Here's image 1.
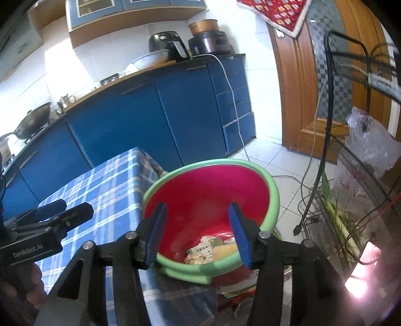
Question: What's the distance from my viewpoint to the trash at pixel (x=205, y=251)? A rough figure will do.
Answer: 36cm

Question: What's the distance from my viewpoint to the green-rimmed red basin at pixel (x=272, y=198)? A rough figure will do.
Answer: 20cm

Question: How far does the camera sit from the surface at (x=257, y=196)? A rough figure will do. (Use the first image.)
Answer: 29cm

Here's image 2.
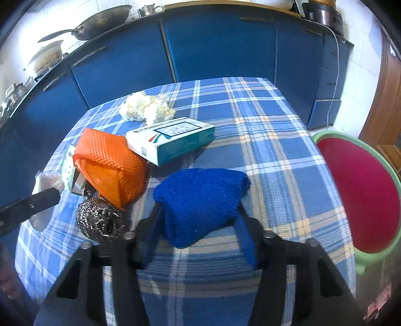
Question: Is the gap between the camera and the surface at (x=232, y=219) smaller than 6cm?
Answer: no

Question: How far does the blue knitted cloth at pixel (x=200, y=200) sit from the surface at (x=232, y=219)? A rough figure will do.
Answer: 4cm

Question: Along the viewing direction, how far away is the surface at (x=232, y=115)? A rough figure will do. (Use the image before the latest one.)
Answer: 112cm

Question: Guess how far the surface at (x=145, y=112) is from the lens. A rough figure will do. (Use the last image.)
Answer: 21cm

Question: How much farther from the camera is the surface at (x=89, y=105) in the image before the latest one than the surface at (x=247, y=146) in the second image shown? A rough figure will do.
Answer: 35cm

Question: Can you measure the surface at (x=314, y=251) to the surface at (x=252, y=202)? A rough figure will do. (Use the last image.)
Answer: 8cm

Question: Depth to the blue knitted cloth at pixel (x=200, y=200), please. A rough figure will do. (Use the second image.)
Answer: 10cm

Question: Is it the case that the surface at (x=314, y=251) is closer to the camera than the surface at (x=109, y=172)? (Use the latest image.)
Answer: yes

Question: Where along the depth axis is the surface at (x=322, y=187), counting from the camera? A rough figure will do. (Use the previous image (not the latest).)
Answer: 40cm

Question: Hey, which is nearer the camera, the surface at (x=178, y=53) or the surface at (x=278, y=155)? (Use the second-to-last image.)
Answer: the surface at (x=178, y=53)

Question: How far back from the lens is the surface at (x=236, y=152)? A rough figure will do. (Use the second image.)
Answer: 17cm

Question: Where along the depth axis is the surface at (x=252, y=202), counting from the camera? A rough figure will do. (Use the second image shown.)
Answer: 13cm

